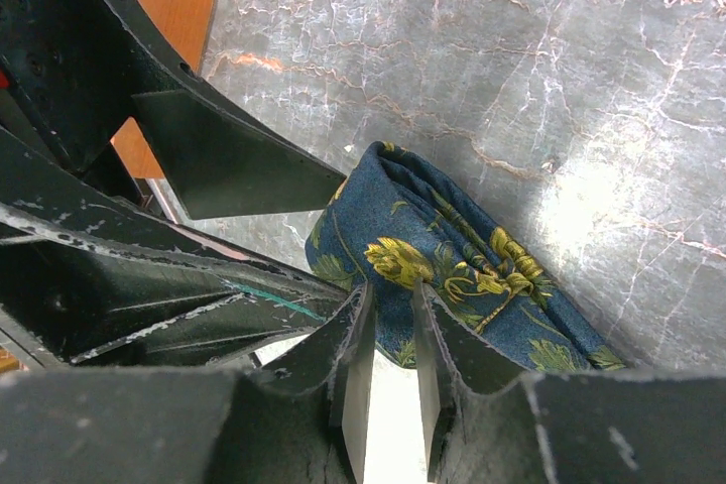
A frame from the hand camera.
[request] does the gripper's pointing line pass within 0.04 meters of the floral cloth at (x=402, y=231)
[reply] Yes.
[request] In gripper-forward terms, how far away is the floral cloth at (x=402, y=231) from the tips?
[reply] Approx. 1.2 centimeters.
